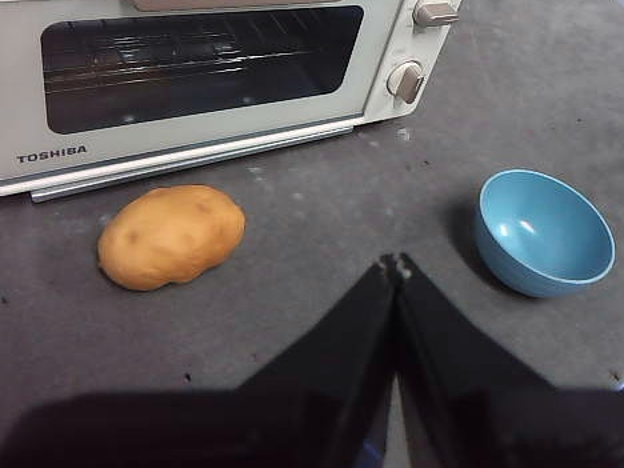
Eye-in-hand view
- Are the gripper fingertips closer than 10 cm to the cream Toshiba oven seen at x=199, y=31? Return a boolean.
= False
- How far from the tips of my gripper is the empty blue bowl seen at x=544, y=232, in centimeters?
= 45.0
- I want to know the distance between the gripper fingertips and the orange-brown potato seen at x=172, y=235. [centimeters]
= 30.4
